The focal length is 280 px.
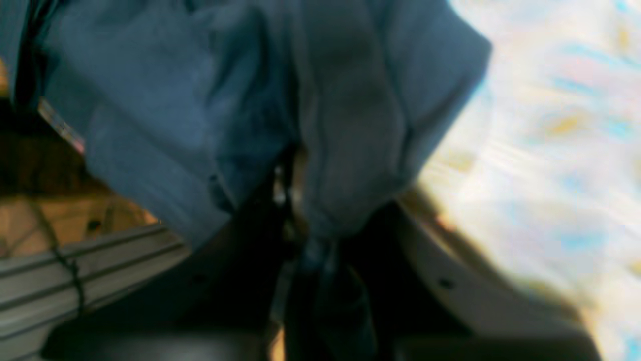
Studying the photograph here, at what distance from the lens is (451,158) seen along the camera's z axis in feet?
0.33

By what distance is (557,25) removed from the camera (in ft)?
0.27

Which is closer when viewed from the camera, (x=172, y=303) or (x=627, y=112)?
(x=172, y=303)

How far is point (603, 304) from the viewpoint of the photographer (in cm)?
8.7

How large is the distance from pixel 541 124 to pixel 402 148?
0.04 m

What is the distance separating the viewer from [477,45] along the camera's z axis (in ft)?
0.30

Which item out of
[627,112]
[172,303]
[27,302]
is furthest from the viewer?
[27,302]

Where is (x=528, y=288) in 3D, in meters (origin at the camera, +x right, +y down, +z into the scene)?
(0.073, 0.038, 0.096)

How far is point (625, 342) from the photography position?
8.6 cm

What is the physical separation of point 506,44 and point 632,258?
78 millimetres

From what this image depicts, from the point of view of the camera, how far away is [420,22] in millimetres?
90

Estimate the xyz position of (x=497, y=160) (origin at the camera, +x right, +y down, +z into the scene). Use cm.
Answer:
(6.1, -0.7, 9.5)

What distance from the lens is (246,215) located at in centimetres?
8.3

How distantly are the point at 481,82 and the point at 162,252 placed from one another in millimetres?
278

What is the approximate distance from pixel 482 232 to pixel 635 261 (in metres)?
0.04

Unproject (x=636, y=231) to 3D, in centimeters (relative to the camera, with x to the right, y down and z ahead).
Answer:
(9.6, 1.5, 8.2)

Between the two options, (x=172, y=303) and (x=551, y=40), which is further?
(x=551, y=40)

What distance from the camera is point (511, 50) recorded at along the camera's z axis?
0.294 feet

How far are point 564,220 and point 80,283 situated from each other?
30.6 centimetres

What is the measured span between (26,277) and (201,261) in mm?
247

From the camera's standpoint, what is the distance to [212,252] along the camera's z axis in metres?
0.07

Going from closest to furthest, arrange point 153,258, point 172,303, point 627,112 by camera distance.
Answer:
point 172,303 → point 627,112 → point 153,258

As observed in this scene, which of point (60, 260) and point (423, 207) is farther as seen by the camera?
point (60, 260)
